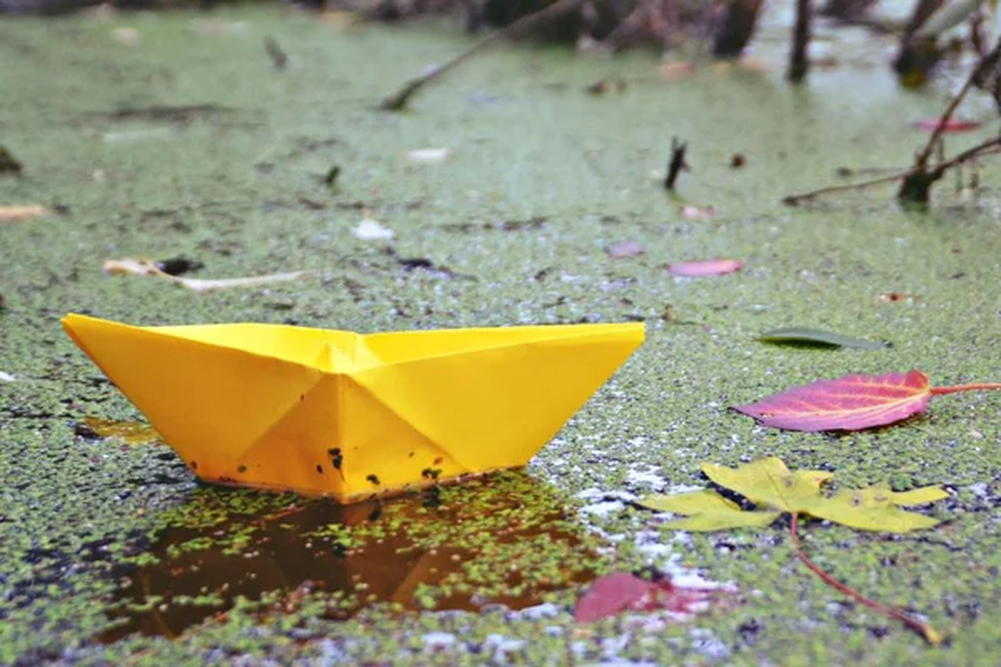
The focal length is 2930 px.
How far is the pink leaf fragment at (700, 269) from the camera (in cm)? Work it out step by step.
Edges: (669, 271), (742, 265)
Real span ≈ 2.7 cm
Span in the image = sqrt((742 - 669)^2 + (271 - 265)^2) = 73 px
Distance from the camera = focal length * real span / span in the image = 2930 * 2.7 / 73 = 108.4 cm
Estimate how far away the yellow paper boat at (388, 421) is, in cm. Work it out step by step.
Edges: (61, 326), (643, 334)
Real span ≈ 16.1 cm
Span in the image = sqrt((643 - 61)^2 + (334 - 326)^2) = 582 px
Distance from the camera = focal length * real span / span in the image = 2930 * 16.1 / 582 = 81.1 cm
